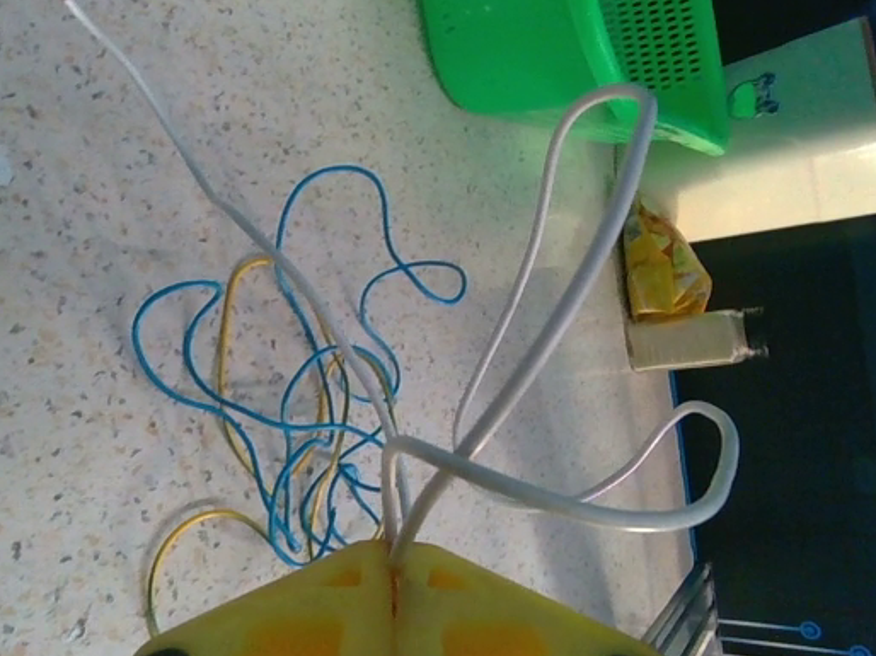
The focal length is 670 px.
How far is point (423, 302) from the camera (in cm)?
31.9
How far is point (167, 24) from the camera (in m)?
0.215
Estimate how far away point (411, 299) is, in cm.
31.1
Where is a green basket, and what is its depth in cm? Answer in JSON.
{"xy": [542, 17], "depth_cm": 29.3}
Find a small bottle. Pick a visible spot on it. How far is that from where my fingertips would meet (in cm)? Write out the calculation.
Where the fingertips would meet: pixel (393, 583), depth ~ 9.3 cm
Small bottle: pixel (723, 336), depth ~ 52.6 cm
Forward = object depth - fingertip depth = 52.6 - 9.3 = 43.3 cm
Right of the fingertips ~ 26.9 cm
Down from the fingertips ~ -3.7 cm
Straight-line distance = sqrt(forward**2 + right**2 + down**2) = sqrt(43.3**2 + 26.9**2 + (-3.7)**2) = 51.1 cm
